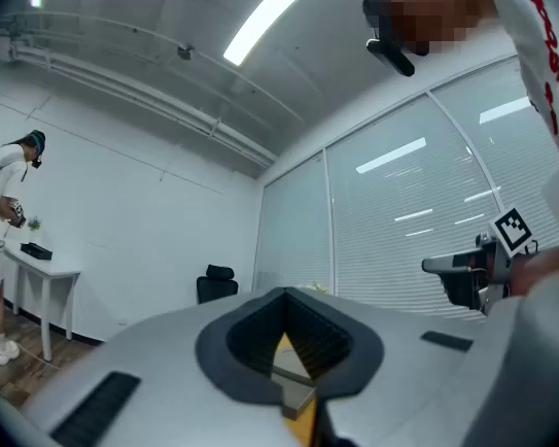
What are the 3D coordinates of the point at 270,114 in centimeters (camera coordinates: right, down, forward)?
(-17.8, -194.6, 241.0)

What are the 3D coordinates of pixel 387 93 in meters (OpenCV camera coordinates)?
(1.040, -1.241, 1.008)

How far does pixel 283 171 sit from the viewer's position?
1.999 m

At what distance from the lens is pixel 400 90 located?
895 millimetres

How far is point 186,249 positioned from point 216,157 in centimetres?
148.9

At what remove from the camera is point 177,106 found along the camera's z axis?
1.369m

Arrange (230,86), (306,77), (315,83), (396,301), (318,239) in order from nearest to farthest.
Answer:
(396,301)
(318,239)
(306,77)
(315,83)
(230,86)

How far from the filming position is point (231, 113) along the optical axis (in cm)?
230.5

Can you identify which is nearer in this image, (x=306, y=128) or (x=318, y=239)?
(x=318, y=239)

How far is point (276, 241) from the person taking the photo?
1776mm

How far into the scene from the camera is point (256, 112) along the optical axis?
7.769 ft

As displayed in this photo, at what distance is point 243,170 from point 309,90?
170.5 centimetres

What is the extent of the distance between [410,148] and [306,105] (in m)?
1.911

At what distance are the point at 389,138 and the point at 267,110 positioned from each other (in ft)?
7.179

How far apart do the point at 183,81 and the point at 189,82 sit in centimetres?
10.4

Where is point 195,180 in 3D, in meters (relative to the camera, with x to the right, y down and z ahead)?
(-1.175, -0.579, 1.960)

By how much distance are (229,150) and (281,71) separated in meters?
1.524

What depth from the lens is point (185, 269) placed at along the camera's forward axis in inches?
65.24

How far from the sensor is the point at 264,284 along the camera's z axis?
68.28 inches

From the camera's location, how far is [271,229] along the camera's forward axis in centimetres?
190.8

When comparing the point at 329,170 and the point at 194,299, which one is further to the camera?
the point at 194,299

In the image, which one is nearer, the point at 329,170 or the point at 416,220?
the point at 416,220

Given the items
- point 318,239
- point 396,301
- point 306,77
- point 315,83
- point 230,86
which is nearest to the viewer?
point 396,301
